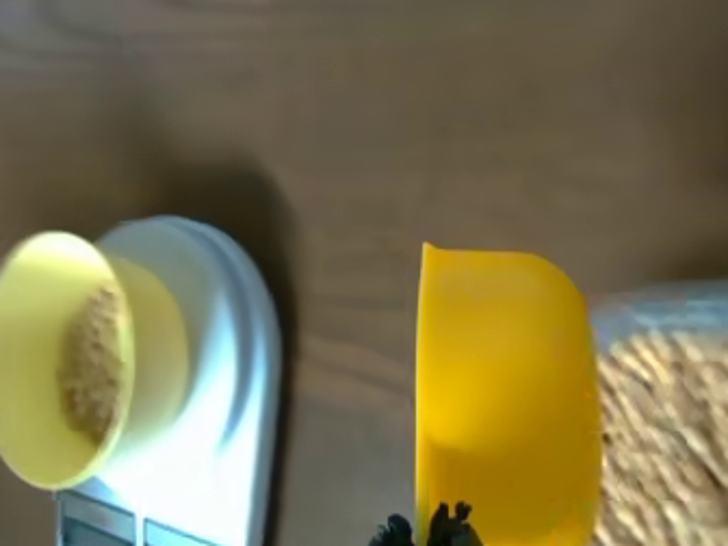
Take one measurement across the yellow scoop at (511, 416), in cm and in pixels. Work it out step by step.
Physical span ≈ 3.2 cm
Edges: (417, 416), (599, 416)
Span in the image = 599 - 417 = 182 px
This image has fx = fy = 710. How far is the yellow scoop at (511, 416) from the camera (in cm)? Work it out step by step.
Depth = focal length × physical span / span in the image = 710 × 3.2 / 182 = 12.5 cm
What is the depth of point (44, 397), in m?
0.370
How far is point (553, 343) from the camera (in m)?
0.120
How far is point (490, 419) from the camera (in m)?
0.114
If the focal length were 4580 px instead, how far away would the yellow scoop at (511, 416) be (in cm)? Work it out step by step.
Depth = focal length × physical span / span in the image = 4580 × 3.2 / 182 = 80.5 cm
